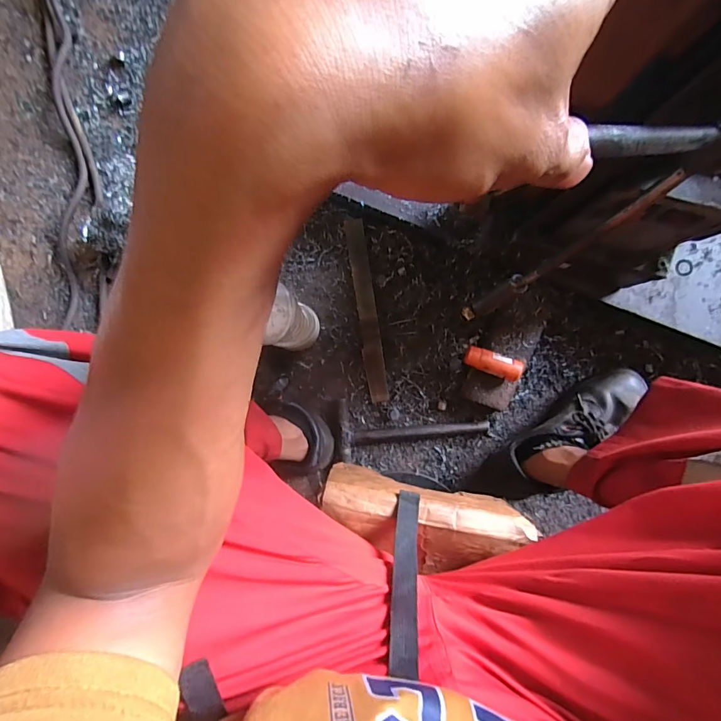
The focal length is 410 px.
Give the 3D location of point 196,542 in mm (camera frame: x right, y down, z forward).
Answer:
(-77, 85, 192)

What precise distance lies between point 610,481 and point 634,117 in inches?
16.62

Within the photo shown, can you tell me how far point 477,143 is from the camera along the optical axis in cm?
9.2

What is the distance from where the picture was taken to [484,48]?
7.8cm

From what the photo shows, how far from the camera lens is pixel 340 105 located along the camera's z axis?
70 millimetres

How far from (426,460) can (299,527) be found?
1.220 ft

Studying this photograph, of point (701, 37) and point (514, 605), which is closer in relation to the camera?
point (701, 37)

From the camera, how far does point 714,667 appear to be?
0.31 m

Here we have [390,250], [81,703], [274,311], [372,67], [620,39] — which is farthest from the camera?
[390,250]

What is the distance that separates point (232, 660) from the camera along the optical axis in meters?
0.32

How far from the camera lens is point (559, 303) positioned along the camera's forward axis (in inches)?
26.75

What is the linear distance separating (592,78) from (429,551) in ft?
1.57

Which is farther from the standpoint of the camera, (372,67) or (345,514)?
(345,514)

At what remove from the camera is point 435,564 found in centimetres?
50.7

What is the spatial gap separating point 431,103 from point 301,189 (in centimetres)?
2.9

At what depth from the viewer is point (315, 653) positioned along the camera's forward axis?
1.136 ft

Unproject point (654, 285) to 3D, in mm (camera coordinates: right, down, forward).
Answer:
(449, -114, 629)

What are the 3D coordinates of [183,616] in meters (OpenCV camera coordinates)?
(-0.090, 0.130, 0.209)

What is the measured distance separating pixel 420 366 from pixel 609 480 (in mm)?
327

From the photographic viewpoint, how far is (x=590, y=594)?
1.187 feet

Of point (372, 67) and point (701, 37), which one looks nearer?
point (372, 67)

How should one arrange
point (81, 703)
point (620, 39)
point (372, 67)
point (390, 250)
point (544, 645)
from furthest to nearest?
point (390, 250), point (544, 645), point (620, 39), point (81, 703), point (372, 67)

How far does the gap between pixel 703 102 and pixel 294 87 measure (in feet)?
0.97
